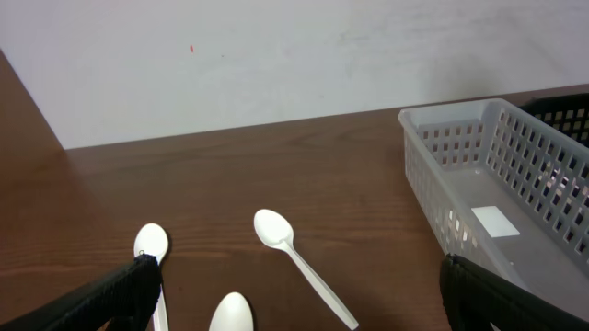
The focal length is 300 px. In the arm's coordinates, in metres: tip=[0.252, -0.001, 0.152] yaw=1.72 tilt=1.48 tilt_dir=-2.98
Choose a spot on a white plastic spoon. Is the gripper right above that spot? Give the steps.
White plastic spoon: at (234, 316)
Where the gripper would land: below the picture
Offset right in the picture ≈ -0.072 m
Offset up in the picture ≈ 0.086 m
Picture right, in the arm's axes = (cos(yaw), sin(yaw)) = (cos(1.72), sin(1.72)) = (-0.149, 0.989)
Picture up, in the arm's axes = (-sin(yaw), cos(yaw)) = (-0.989, -0.149)
Move = offset right × picture right + offset up × picture up = -0.072 × (-0.149, 0.989) + 0.086 × (-0.989, -0.149) = (-0.074, -0.084) m
Target = tip + move = (0.252, -0.001) + (-0.074, -0.084) = (0.178, -0.085) m
Distance to move = √((-0.074)² + (-0.084)²) = 0.112 m
Lined up (within 0.02 m)? 0.112 ≥ 0.02, so no
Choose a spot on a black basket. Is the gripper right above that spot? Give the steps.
Black basket: at (561, 110)
Where the gripper would land: below the picture
Offset right in the picture ≈ 0.304 m
Offset up in the picture ≈ 0.265 m
Picture right, in the arm's axes = (cos(yaw), sin(yaw)) = (cos(1.72), sin(1.72)) = (-0.149, 0.989)
Picture up, in the arm's axes = (-sin(yaw), cos(yaw)) = (-0.989, -0.149)
Move = offset right × picture right + offset up × picture up = 0.304 × (-0.149, 0.989) + 0.265 × (-0.989, -0.149) = (-0.307, 0.261) m
Target = tip + move = (0.252, -0.001) + (-0.307, 0.261) = (-0.055, 0.260) m
Distance to move = √((-0.307)² + 0.261²) = 0.403 m
Lined up (within 0.02 m)? 0.403 ≥ 0.02, so no
